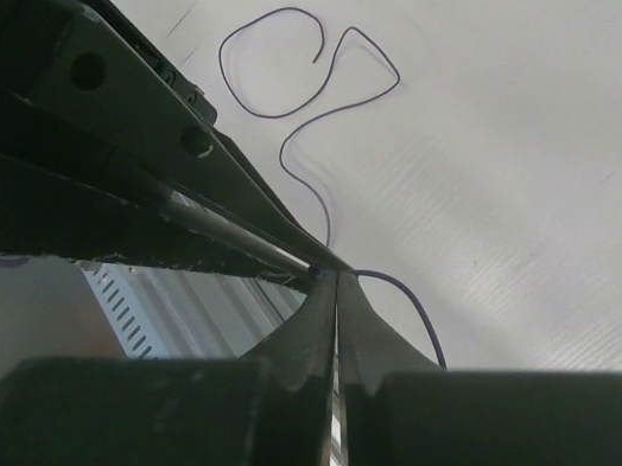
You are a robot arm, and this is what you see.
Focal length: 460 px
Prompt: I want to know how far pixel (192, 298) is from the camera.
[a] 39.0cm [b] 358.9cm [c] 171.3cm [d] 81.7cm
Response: a

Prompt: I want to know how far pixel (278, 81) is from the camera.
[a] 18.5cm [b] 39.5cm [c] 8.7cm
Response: b

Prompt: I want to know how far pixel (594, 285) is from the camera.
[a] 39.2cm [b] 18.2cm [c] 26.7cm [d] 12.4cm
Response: c

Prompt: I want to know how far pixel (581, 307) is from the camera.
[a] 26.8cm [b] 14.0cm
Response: a

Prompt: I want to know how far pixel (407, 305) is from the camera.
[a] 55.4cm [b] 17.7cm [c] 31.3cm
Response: c

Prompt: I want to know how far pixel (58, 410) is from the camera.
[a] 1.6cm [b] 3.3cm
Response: b

